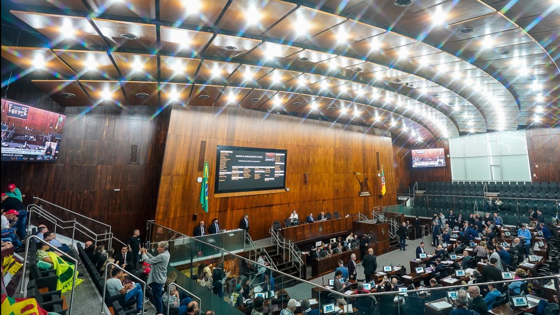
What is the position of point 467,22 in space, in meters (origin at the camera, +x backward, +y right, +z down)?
(-6.32, 3.96, -2.84)

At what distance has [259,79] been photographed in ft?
31.3

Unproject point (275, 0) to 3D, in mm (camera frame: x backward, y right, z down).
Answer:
(-5352, -74, -2800)

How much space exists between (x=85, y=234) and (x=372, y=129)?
1614 centimetres

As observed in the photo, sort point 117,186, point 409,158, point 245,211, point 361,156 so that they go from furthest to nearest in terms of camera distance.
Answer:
point 409,158 → point 361,156 → point 245,211 → point 117,186

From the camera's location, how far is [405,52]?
7.85 meters

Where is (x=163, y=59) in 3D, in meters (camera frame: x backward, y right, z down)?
(-7.41, -2.89, -2.42)

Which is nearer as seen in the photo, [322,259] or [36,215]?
[36,215]

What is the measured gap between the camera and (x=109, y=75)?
27.0ft

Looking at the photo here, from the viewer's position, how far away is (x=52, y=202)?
9.16 metres

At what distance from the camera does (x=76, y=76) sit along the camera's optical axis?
308 inches

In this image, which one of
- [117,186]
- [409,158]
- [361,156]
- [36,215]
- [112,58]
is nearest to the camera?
[112,58]

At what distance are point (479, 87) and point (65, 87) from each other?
13348 mm

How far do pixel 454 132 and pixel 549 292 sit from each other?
55.5ft

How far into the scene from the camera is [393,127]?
18875mm

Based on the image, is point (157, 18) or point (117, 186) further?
point (117, 186)

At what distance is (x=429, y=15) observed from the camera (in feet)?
19.9

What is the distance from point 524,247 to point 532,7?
7.64 m

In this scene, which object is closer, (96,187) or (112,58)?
(112,58)

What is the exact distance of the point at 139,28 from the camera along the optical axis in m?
5.99

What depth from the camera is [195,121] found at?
11.6 m

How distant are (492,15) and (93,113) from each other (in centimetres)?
1133

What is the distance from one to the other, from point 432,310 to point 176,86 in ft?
27.9
